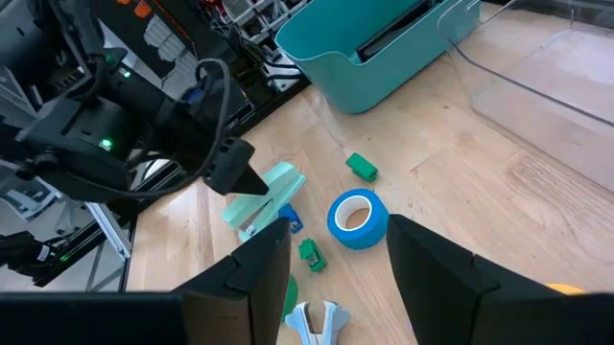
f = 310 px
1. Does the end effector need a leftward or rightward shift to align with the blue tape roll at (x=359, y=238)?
Right, as far as I can tell.
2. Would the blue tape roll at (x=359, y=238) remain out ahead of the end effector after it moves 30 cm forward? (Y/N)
N
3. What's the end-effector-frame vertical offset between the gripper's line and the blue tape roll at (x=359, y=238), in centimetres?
About 11 cm down.
